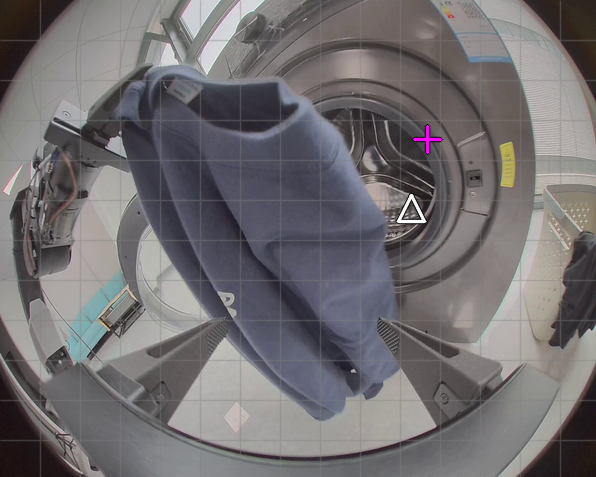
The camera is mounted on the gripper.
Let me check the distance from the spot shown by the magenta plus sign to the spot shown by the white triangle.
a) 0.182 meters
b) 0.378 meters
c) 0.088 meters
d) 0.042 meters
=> b)
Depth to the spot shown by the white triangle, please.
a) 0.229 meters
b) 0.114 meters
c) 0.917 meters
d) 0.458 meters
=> d)
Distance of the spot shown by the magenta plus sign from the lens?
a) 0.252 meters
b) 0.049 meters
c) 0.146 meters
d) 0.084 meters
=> c)
